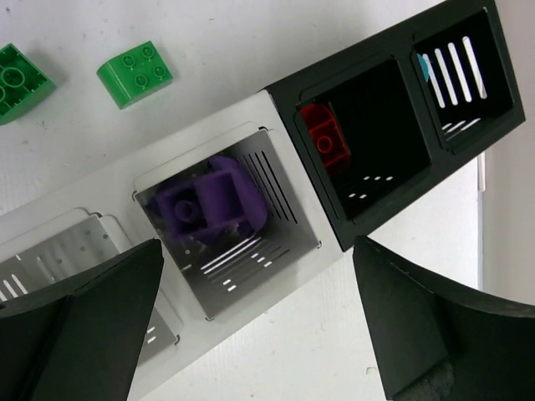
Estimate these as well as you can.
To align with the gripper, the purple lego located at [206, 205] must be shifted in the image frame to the right.
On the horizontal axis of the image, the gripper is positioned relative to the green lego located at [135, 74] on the right.
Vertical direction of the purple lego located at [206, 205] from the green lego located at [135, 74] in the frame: down
